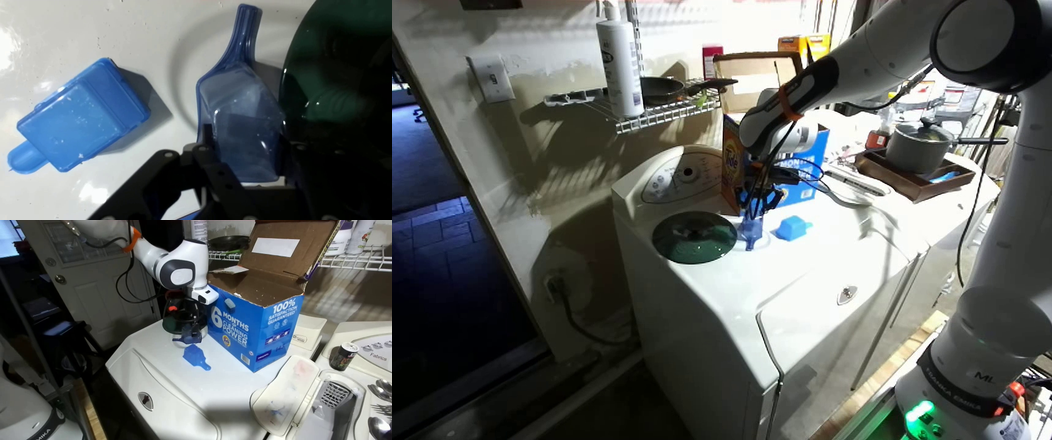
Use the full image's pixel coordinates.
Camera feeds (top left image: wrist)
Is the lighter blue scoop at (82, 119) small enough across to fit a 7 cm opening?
Yes.
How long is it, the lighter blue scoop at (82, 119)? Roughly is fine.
13 cm.
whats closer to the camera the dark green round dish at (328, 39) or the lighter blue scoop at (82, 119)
The lighter blue scoop.
